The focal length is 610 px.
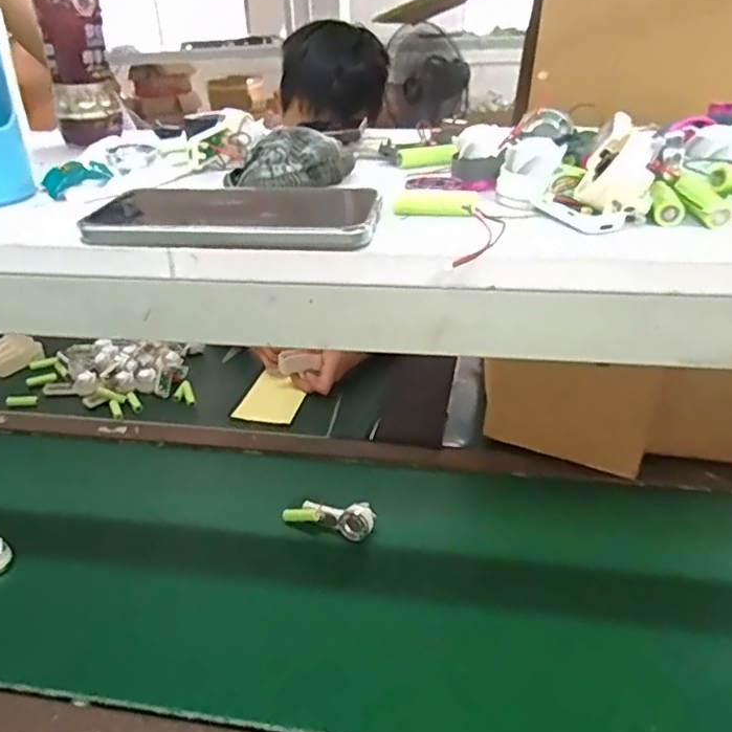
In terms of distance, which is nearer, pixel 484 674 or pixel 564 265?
pixel 564 265

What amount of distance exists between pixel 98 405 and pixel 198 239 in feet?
2.513

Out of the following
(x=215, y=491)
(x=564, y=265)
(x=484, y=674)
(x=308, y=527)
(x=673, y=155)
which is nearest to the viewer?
(x=564, y=265)

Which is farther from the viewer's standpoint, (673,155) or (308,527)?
(308,527)

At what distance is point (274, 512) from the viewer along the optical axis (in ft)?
2.726

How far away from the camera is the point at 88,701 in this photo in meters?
0.569

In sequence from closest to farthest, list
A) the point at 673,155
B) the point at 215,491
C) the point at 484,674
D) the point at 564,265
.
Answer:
the point at 564,265 < the point at 673,155 < the point at 484,674 < the point at 215,491

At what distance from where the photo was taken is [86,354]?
1121 millimetres

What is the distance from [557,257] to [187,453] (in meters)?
0.731

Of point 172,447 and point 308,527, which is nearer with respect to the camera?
point 308,527

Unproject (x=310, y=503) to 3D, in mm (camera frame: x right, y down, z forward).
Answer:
(-72, 174, 778)

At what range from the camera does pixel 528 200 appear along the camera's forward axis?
1.230 feet

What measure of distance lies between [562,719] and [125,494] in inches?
24.43

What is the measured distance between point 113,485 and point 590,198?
783mm

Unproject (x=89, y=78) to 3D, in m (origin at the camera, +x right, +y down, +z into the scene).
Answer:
(-0.264, -0.275, 0.568)

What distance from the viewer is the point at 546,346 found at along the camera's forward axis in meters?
0.332

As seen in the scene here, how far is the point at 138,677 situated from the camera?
0.657 m

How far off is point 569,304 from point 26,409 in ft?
3.116

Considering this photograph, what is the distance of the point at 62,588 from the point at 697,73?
90.2cm

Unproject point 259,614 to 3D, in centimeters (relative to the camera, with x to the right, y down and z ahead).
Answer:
(-12.3, 28.5, 69.9)

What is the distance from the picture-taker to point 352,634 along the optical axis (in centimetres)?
68.2

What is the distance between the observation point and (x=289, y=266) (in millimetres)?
323

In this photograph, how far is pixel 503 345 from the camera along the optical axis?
335mm
